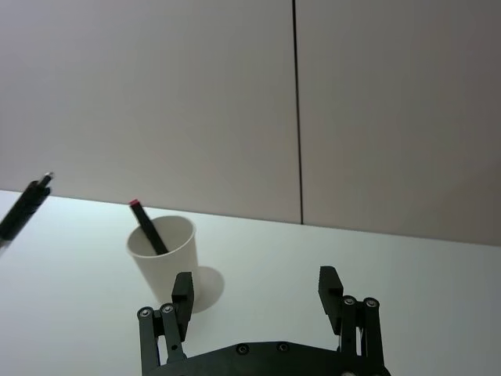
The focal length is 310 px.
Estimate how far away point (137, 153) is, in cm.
61.1
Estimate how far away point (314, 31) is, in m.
0.402
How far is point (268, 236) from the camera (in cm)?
55.3
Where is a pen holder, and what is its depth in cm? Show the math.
Position in the image: (160, 269)
Edges: (136, 262), (196, 257)
Span in pixels = √((196 − 136)² + (262 − 257)²) = 60 px
True span ≈ 7.4 cm
Depth = focal length × true span ÷ span in pixels = 310 × 7.4 ÷ 60 = 38.2 cm
